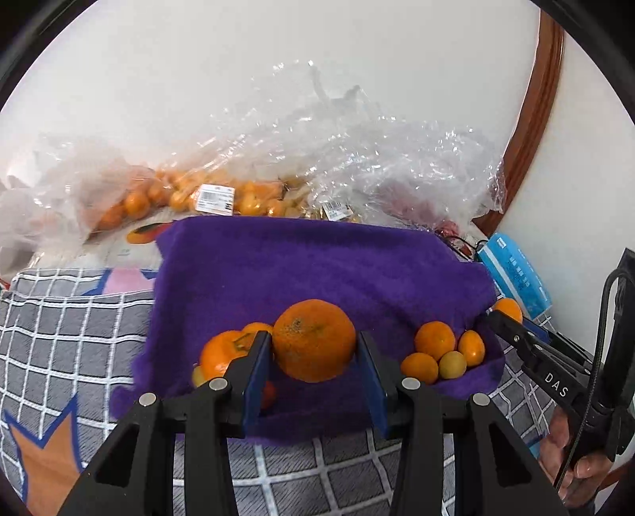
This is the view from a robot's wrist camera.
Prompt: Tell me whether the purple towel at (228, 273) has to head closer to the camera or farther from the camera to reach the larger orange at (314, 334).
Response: closer

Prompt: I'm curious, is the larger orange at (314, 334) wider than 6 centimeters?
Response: no

